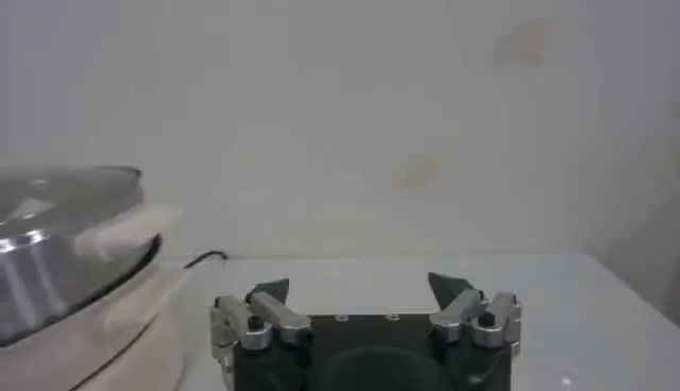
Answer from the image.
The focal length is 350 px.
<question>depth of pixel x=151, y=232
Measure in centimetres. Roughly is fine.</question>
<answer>roughly 28 cm</answer>
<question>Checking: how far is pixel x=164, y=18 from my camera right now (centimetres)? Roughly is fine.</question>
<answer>roughly 52 cm</answer>
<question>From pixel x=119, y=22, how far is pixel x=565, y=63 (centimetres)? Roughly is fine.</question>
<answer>roughly 66 cm</answer>
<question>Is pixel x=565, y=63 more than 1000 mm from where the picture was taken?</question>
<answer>no</answer>
